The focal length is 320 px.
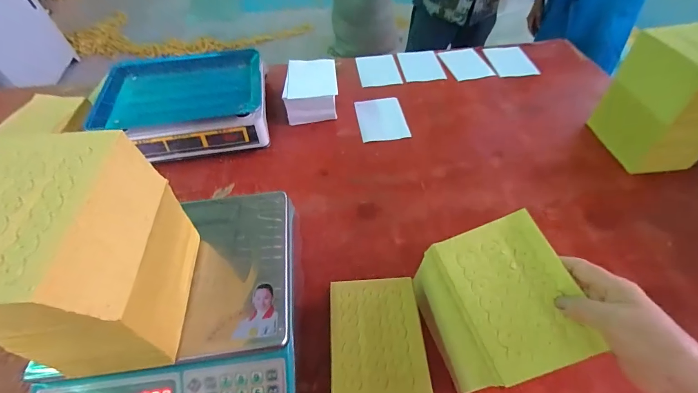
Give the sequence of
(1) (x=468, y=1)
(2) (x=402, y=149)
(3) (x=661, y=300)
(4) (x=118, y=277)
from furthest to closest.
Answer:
1. (1) (x=468, y=1)
2. (2) (x=402, y=149)
3. (3) (x=661, y=300)
4. (4) (x=118, y=277)

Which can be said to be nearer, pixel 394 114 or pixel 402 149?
pixel 402 149

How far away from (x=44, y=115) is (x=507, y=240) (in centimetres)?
87.3

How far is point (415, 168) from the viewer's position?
2.118 feet

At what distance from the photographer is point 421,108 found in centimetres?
75.5

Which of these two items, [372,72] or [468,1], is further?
[468,1]

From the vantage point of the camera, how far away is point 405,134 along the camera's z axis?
71.0 cm

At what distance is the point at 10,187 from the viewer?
0.256m

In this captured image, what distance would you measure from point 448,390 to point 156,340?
35.6cm

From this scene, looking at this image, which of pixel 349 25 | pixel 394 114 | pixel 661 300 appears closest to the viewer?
pixel 661 300

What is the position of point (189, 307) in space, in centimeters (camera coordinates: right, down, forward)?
(-20.0, 13.9, 39.8)

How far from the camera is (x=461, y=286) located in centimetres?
36.4

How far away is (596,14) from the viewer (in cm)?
125.1

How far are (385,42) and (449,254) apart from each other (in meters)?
2.366

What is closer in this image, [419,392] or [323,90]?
[419,392]

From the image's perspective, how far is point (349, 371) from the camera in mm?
388

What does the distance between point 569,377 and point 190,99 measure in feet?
2.724

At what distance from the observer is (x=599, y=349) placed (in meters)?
0.303

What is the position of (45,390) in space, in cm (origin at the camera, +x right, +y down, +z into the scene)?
(-34.4, 22.0, 36.0)

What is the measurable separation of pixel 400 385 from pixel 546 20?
1.665 m

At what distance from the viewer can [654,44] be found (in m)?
0.550

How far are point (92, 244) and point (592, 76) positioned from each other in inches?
41.96

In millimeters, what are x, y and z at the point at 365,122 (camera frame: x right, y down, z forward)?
(39, -173, 747)
